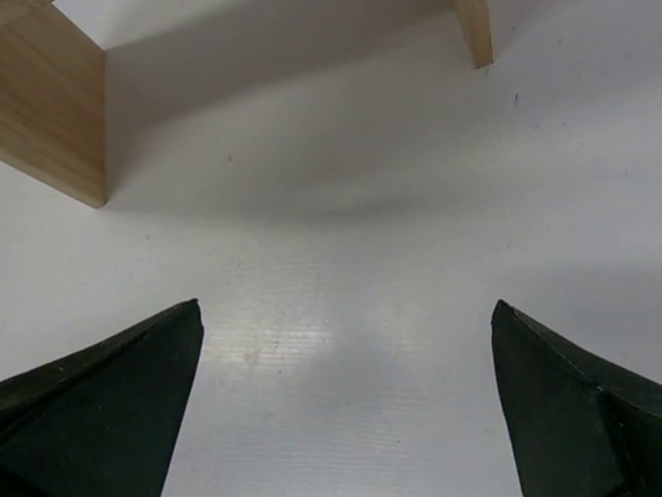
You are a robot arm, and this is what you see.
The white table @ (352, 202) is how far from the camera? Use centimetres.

about 43.3 centimetres

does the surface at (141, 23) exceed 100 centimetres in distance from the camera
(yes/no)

no

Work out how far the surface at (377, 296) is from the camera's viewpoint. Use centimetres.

about 40.0 centimetres

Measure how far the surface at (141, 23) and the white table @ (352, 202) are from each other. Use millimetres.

about 350 millimetres

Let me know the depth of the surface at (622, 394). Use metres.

about 0.081 metres

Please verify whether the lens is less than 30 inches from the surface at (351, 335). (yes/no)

yes

